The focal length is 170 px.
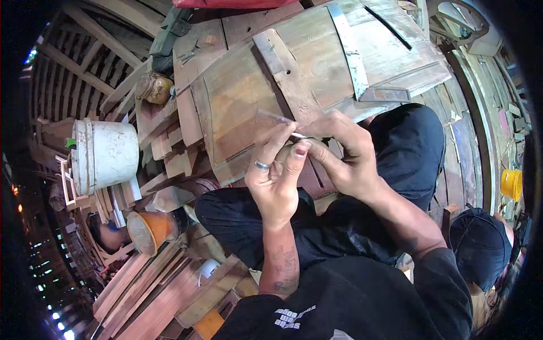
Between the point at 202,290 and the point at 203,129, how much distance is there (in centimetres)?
46.0

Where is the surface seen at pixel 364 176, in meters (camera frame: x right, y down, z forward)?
(0.118, 0.004, 0.194)

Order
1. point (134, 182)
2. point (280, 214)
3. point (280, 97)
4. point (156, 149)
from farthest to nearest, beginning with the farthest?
point (134, 182) → point (156, 149) → point (280, 97) → point (280, 214)

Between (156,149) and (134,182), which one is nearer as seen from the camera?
(156,149)

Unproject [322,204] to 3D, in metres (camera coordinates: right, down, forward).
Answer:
(0.149, 0.086, 0.467)

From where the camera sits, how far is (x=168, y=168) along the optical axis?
663 mm

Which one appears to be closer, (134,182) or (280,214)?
(280,214)

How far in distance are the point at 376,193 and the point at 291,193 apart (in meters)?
0.121

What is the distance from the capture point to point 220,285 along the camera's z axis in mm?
454

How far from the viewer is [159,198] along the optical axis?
0.688m

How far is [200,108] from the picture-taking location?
1.211 ft

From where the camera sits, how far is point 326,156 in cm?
20.2

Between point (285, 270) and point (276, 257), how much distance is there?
0.135 feet

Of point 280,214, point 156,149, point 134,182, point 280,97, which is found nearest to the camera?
point 280,214

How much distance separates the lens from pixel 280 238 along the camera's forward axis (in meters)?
0.265

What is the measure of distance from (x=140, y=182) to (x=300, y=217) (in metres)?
1.547

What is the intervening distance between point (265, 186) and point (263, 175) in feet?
0.048

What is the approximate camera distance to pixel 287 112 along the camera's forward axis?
0.283 metres

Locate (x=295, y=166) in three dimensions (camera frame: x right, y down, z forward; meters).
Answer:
(0.031, -0.008, 0.204)

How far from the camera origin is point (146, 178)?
4.065 feet

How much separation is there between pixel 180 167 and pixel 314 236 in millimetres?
555

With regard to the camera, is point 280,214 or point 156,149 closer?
point 280,214

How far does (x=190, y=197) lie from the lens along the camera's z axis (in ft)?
2.598
